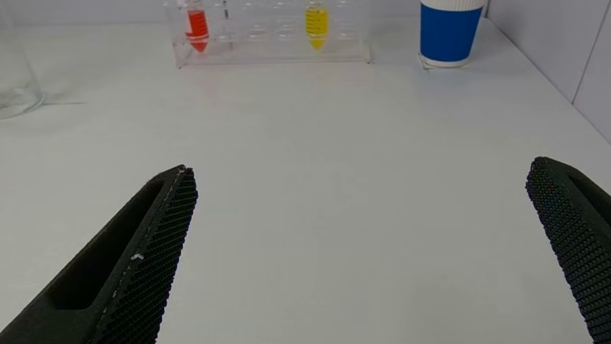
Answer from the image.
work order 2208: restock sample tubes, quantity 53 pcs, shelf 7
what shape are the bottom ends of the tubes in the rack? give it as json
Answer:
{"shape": "conical"}
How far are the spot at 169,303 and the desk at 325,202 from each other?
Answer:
Roughly 13.0 centimetres.
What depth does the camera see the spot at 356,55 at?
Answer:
Roughly 54.7 centimetres.
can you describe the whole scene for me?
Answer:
a pair of black, ridged gripper fingers reaches in from the left and right over a mostly empty white surface. at the back there's a clear rack holding a tube with something red in it and another with something yellow, plus a blue and white cup to the right. part of a clear, see-through container shows at the left edge.
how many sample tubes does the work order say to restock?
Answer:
it says to restock 53 pcs.
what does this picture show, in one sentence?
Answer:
it's a gripper's view of a white tabletop with a clear tube rack and a cup at the back.
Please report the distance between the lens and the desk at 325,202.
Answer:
Roughly 32.9 centimetres.
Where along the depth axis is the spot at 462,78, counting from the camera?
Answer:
Roughly 49.7 centimetres.
